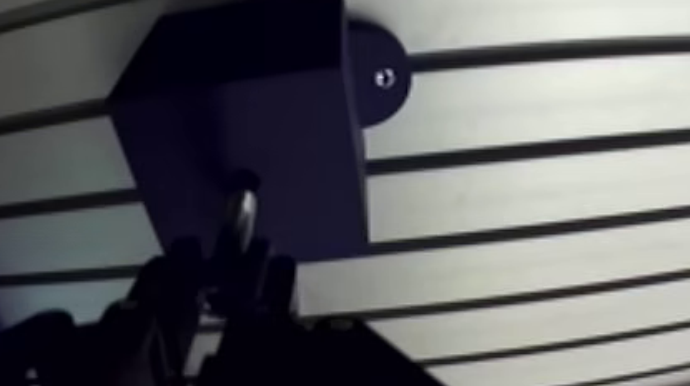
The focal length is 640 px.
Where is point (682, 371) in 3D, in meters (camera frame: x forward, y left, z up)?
(0.401, -0.244, -0.128)

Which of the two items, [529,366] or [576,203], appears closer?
[576,203]

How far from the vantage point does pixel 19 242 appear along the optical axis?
1.035ft

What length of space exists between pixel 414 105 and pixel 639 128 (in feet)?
0.355

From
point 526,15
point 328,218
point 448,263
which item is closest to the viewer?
point 328,218

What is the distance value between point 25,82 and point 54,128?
1.05 inches

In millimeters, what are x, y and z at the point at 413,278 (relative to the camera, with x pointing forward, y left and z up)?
(333, -36, -45)

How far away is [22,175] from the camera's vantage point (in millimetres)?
288

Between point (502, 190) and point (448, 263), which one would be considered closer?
point (502, 190)

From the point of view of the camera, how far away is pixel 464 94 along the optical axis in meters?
0.266

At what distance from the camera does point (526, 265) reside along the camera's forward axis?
1.075 feet

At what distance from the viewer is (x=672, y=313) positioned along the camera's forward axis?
1.170 feet

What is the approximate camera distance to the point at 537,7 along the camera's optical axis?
0.239 metres

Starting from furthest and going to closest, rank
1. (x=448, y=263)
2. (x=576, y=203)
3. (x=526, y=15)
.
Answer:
1. (x=448, y=263)
2. (x=576, y=203)
3. (x=526, y=15)

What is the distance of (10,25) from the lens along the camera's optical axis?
24.5 centimetres

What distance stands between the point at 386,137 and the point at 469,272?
96 mm

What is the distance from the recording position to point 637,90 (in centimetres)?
26.2

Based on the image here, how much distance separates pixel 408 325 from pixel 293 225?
0.530ft

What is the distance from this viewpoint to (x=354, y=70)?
0.799 feet

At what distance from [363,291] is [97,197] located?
0.484 feet

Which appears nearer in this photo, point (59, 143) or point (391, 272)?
point (59, 143)

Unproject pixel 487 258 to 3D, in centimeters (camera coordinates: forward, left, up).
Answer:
(32.4, -7.4, -3.4)

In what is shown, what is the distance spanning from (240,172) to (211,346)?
19.4 cm
